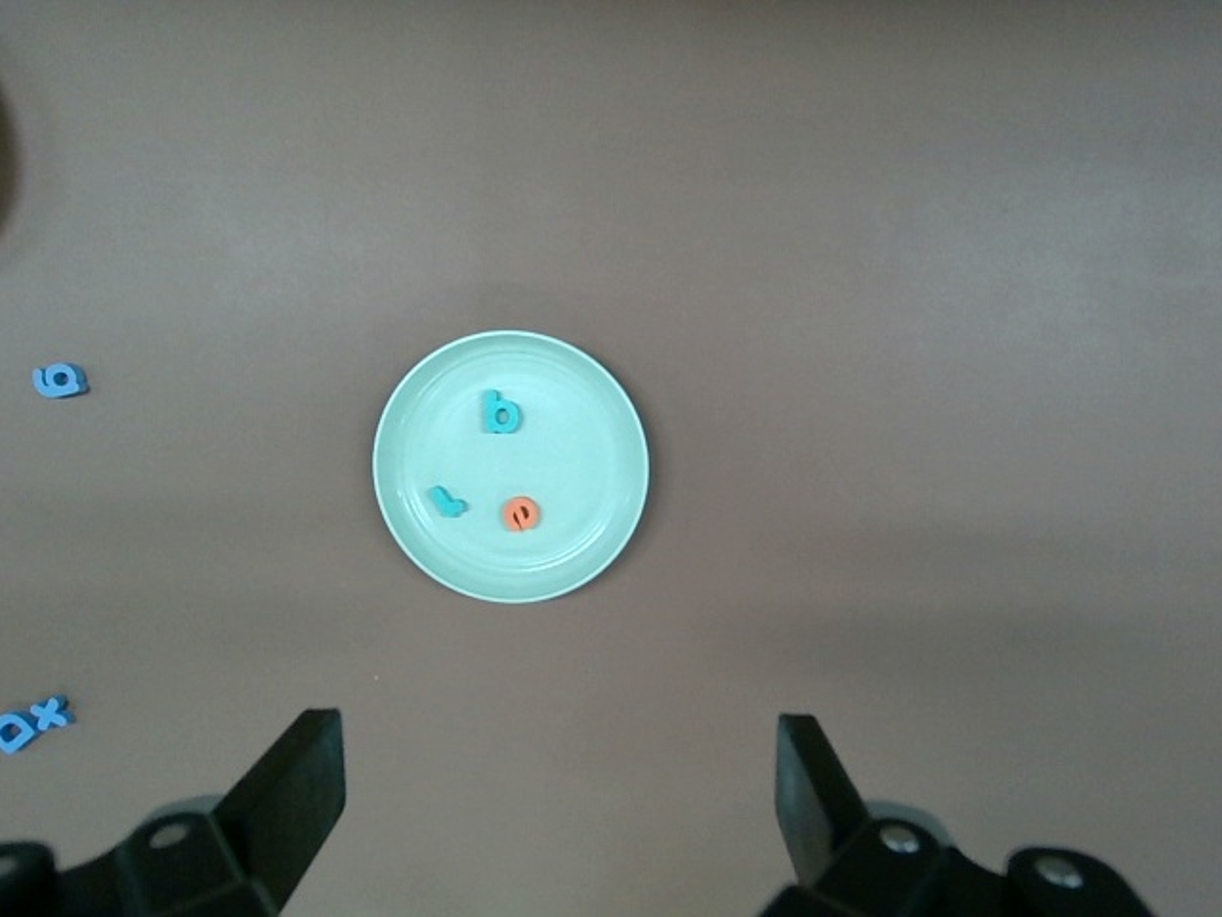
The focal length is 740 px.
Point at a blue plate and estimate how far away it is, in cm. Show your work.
Pixel: (506, 415)
Edges: (413, 369), (607, 564)
Span in the image = √((607 - 413)² + (564 - 369)²) = 275 px
Actual span ≈ 19.8 cm
Distance = focal length × actual span / span in the image = 740 × 19.8 / 275 = 53.3 cm
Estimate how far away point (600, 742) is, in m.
0.583
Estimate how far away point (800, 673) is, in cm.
57.1
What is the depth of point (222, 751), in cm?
59.5
